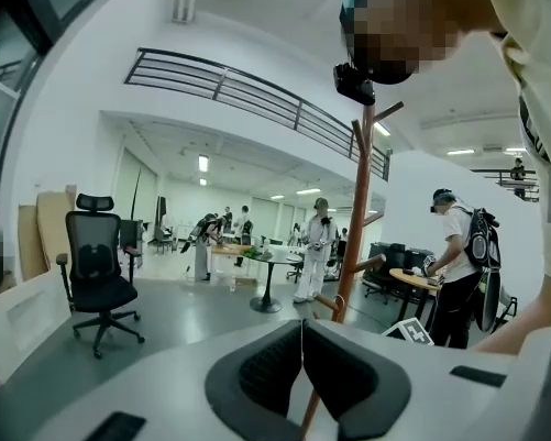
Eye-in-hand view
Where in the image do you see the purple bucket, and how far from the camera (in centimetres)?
not in the image

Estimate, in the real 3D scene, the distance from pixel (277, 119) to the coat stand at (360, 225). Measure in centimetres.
353 cm

